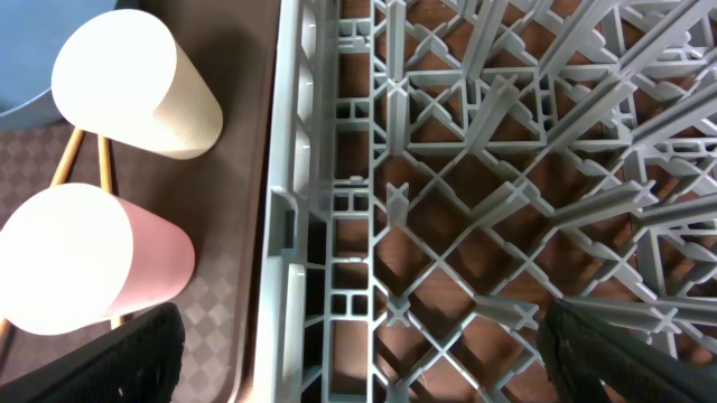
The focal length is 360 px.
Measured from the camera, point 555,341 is 89 mm away.
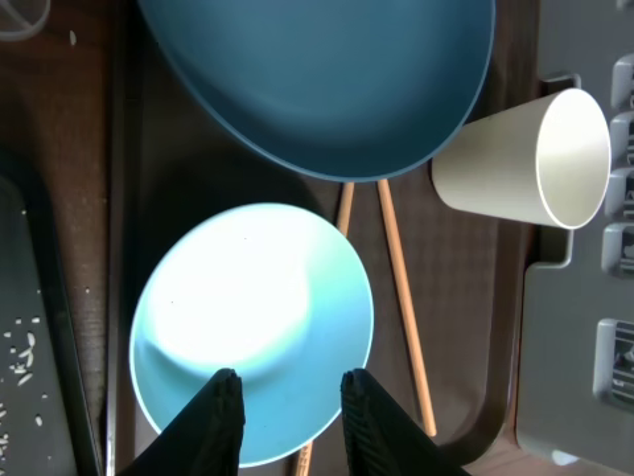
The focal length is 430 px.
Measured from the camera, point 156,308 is 198 mm away.
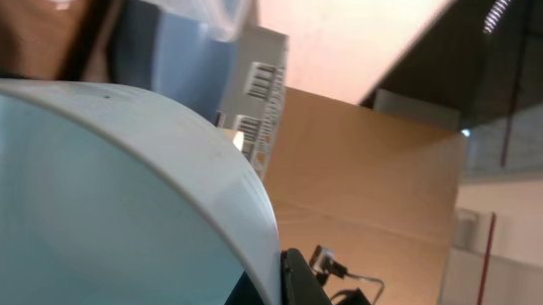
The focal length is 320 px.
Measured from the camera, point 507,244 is 2899 mm away.
